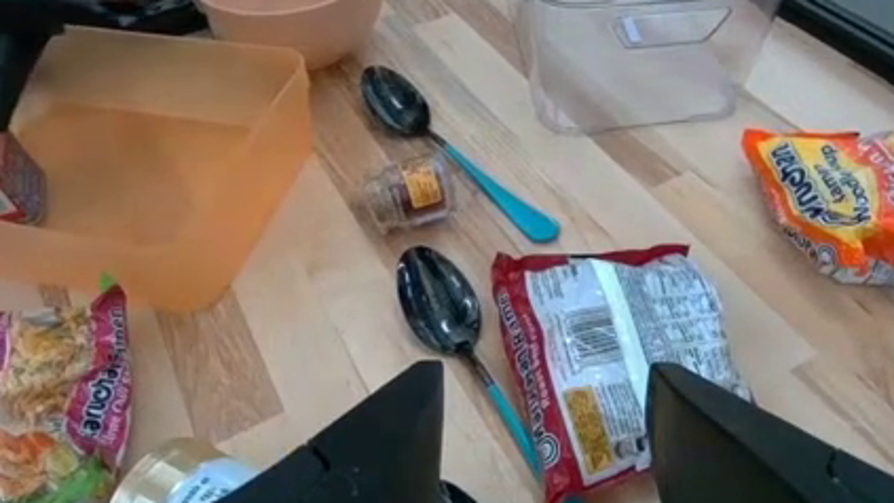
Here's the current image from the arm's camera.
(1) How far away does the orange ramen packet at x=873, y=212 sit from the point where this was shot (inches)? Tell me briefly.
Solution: About 14.6 inches from the camera.
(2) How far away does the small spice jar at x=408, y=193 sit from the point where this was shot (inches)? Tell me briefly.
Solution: About 16.5 inches from the camera.
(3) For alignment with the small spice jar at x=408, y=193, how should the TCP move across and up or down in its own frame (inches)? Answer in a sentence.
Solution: It's 2.2 inches to the left and 1.8 inches down in the gripper's frame.
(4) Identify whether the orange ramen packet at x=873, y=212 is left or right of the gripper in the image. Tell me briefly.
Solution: Right, as far as I can tell.
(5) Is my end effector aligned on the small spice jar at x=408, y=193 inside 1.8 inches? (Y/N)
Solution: N
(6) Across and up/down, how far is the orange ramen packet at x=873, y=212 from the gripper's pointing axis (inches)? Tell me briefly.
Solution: Move 8.0 inches to the right and 1.7 inches down.
